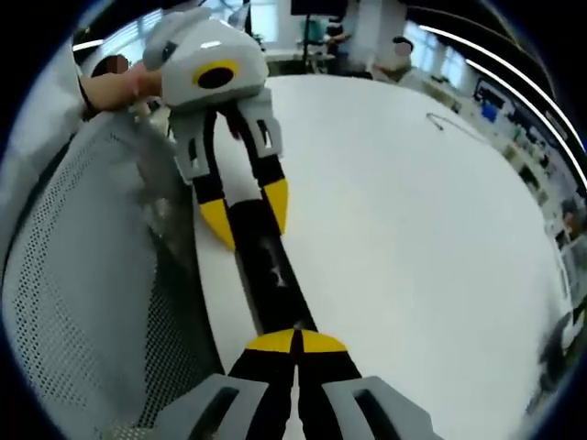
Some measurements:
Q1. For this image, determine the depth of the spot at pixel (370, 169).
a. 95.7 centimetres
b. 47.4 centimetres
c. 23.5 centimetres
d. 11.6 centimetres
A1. c

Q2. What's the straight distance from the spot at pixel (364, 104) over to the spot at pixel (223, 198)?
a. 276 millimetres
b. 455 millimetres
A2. b

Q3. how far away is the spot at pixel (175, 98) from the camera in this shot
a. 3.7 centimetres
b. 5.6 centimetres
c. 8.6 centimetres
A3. c

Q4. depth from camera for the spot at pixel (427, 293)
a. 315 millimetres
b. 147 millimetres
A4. b

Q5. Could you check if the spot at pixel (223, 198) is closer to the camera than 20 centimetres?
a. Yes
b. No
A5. a

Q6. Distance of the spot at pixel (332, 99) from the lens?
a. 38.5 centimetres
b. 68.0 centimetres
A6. a

